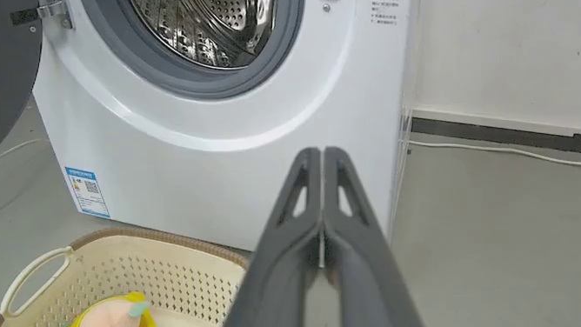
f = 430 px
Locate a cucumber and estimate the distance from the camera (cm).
I can't answer that: there isn't a cucumber in the photo.
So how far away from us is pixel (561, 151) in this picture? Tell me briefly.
101.3 centimeters, roughly.
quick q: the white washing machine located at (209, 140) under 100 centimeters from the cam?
yes
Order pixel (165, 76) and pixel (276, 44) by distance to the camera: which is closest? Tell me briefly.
Pixel (276, 44), I think.
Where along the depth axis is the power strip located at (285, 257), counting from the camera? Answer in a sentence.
No power strip in view, so I can't say.
